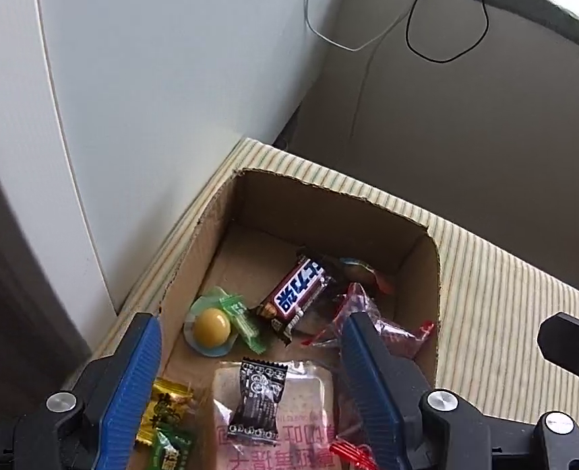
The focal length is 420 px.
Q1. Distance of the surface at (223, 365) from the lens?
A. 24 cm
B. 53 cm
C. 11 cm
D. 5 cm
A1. A. 24 cm

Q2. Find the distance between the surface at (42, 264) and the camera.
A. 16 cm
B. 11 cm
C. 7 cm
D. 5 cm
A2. A. 16 cm

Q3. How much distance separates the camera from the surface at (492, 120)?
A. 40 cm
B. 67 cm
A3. B. 67 cm

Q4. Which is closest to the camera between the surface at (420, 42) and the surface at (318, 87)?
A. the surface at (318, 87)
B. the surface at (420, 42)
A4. B. the surface at (420, 42)

